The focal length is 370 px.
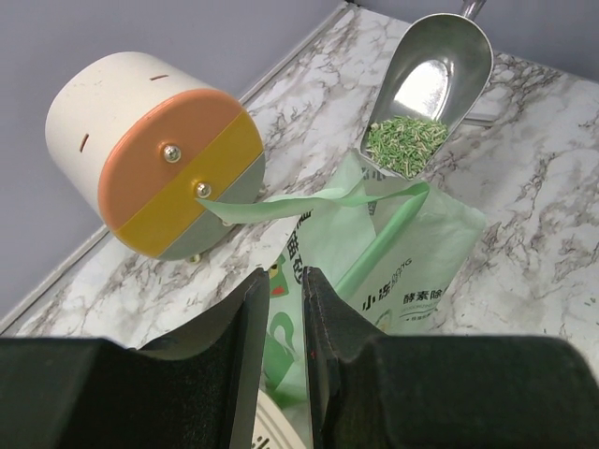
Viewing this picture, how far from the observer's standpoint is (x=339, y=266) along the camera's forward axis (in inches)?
11.71

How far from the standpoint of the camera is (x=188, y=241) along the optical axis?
523mm

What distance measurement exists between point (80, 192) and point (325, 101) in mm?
439

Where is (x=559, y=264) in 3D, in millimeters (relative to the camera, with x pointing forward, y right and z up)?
(464, 328, -45)

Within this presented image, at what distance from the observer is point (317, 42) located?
764mm

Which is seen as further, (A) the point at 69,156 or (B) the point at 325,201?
(A) the point at 69,156

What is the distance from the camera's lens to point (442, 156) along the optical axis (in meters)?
0.574

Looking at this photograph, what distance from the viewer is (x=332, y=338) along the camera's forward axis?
77mm

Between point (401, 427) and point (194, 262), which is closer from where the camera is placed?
point (401, 427)

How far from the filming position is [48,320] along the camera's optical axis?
23.96 inches

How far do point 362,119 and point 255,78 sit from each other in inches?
10.15

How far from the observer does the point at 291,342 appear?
0.324 meters

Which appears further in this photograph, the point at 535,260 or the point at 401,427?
the point at 535,260

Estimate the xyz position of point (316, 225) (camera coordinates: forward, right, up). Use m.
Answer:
(0.334, 0.013, 0.003)

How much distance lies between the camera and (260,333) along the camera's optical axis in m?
0.124

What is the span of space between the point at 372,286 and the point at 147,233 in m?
0.315

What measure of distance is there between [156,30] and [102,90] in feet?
0.645

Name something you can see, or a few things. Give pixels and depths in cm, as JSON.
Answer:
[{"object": "metal scoop", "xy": [426, 89], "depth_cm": 32.8}, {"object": "mint-green litter bag", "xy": [412, 271], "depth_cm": 31.4}]
